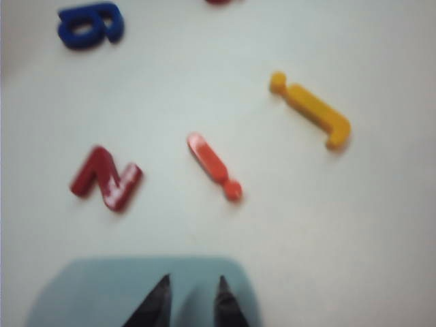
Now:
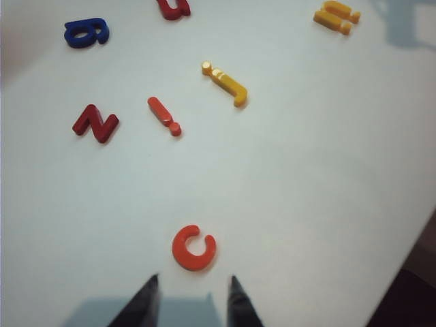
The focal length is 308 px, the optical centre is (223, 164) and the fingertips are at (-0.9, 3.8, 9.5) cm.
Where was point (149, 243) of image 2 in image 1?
out of view
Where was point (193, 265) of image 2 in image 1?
out of view
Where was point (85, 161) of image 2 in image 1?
[90, 244]
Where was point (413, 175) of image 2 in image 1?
out of view
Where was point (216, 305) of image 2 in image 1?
out of view
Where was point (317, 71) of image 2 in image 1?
out of view
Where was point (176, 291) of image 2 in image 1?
out of view
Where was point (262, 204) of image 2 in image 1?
out of view
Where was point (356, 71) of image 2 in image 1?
out of view
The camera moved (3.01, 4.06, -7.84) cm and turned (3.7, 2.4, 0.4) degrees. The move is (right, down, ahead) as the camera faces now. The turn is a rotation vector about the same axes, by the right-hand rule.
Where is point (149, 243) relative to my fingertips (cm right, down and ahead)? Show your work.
Match in image 1: out of view, so can't triangulate
Depth by eye ~ 17.5 cm
Right of the camera = (x - centre x) * depth / focal length = (149 - 223) * 17.5 / 308 = -4.2 cm
Down from the camera = (y - centre y) * depth / focal length = (243 - 164) * 17.5 / 308 = 4.5 cm
From the fingertips = (right, down, depth) - fingertips = (-4.2, 4.5, 17.5) - (-0.9, 3.8, 9.5) = (-3.3, 0.7, 8.0) cm
Is that point where the fingertips would close? no
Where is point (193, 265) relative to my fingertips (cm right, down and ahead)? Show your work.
Match in image 1: out of view, so can't triangulate
Depth by eye ~ 16.5 cm
Right of the camera = (x - centre x) * depth / focal length = (193 - 223) * 16.5 / 308 = -1.6 cm
Down from the camera = (y - centre y) * depth / focal length = (265 - 164) * 16.5 / 308 = 5.4 cm
From the fingertips = (right, down, depth) - fingertips = (-1.6, 5.4, 16.5) - (-0.9, 3.8, 9.5) = (-0.7, 1.6, 7.0) cm
Is that point where the fingertips would close? no
